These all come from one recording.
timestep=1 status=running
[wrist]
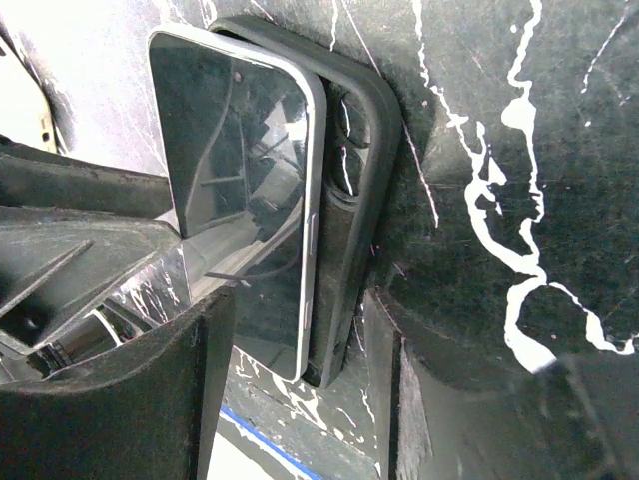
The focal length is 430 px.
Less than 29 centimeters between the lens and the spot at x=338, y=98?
Yes
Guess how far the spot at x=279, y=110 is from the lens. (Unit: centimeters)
12.5
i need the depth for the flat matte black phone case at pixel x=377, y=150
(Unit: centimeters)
11.7
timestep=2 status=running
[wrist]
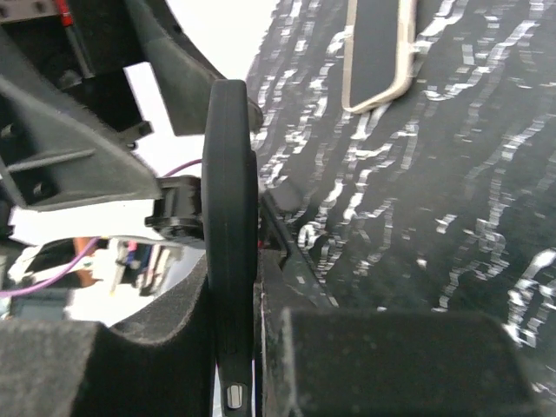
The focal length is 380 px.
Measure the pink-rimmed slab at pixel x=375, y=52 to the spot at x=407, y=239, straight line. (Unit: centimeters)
18.2
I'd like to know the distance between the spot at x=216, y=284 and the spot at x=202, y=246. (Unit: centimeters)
40.5
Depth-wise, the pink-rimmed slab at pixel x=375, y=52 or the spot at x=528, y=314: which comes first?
spot at x=528, y=314
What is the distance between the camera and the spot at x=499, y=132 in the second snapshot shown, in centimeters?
25.7
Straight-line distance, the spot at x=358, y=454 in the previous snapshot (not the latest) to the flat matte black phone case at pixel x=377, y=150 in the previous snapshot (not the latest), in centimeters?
18.2
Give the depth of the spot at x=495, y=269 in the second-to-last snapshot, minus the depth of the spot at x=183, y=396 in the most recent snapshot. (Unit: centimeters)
5.4
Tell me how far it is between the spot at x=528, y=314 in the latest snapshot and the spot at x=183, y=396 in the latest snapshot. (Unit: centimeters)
22.8
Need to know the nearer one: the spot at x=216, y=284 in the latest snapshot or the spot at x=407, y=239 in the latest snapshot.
spot at x=216, y=284 in the latest snapshot
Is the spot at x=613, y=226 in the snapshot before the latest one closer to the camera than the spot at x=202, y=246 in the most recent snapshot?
Yes
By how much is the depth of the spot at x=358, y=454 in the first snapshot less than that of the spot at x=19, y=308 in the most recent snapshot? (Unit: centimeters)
213.4
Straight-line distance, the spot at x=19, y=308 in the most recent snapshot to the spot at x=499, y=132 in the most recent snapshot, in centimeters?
289.7
